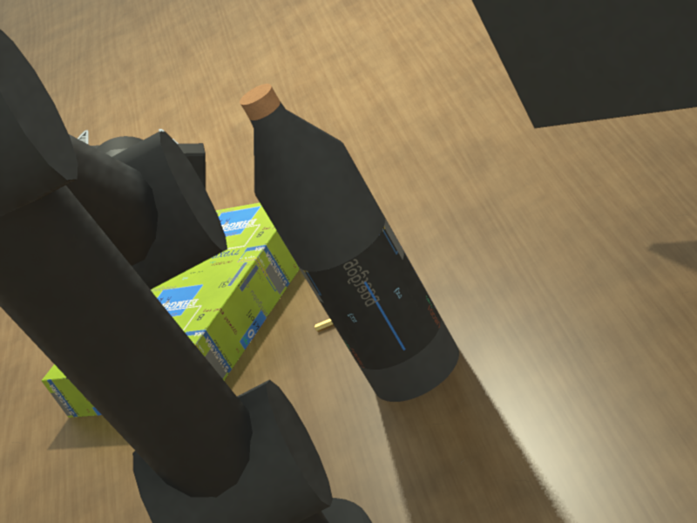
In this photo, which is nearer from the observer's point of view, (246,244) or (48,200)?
(48,200)

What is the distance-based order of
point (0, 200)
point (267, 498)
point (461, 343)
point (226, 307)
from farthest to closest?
point (226, 307)
point (461, 343)
point (267, 498)
point (0, 200)

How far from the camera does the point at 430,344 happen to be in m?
1.355

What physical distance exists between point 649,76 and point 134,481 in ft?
2.044

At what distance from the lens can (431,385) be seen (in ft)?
4.478

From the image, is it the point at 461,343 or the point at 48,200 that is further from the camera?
the point at 461,343

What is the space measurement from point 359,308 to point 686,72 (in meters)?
0.347

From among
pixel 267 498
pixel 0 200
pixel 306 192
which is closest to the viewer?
pixel 0 200

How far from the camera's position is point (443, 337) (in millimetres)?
1368

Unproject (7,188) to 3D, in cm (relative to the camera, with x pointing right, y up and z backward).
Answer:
(-19.5, 4.2, -86.7)

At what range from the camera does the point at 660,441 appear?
1165mm

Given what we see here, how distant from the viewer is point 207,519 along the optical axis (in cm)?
111.5

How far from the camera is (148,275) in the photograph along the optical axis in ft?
3.789

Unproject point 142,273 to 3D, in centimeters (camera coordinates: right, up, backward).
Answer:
(-15.7, -0.9, -115.2)

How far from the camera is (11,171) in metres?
0.859

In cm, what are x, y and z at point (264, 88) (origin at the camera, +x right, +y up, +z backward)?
(-7.0, 14.4, -126.5)

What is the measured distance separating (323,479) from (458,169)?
1.962 ft

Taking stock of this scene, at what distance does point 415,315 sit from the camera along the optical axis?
1340 mm

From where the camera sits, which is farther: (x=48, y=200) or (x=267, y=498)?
(x=267, y=498)

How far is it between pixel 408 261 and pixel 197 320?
1.017 ft

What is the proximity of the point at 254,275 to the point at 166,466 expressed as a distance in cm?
54.6

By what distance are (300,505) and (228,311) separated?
476 millimetres

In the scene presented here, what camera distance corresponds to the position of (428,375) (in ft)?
4.462
